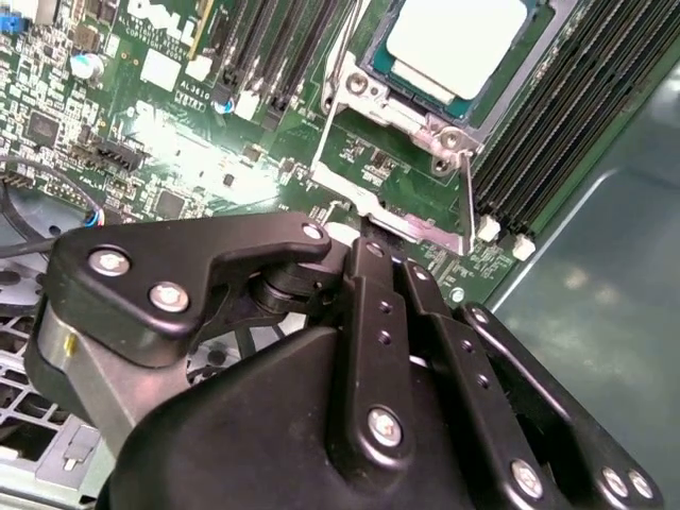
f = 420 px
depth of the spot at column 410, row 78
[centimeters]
16.6

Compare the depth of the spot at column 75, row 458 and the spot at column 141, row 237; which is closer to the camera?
spot at column 141, row 237

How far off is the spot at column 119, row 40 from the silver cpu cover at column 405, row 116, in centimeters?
11.7

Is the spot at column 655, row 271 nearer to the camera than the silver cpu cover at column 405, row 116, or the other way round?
spot at column 655, row 271

